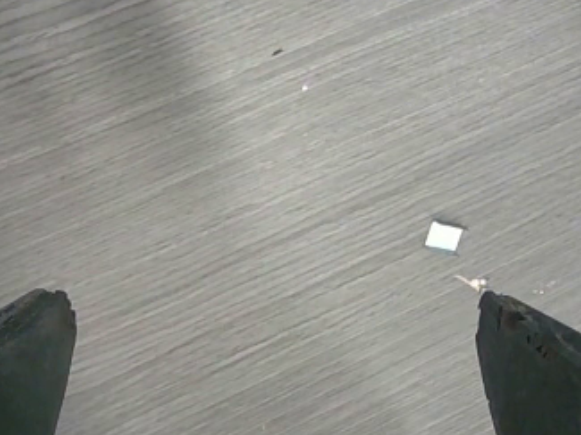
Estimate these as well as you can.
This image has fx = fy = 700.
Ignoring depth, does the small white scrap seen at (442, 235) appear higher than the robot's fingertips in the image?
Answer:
yes
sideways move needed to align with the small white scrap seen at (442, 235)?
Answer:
2.8 in to the right
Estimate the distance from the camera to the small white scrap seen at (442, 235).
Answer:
~12.1 in
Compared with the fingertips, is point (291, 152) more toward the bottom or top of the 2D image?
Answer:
top
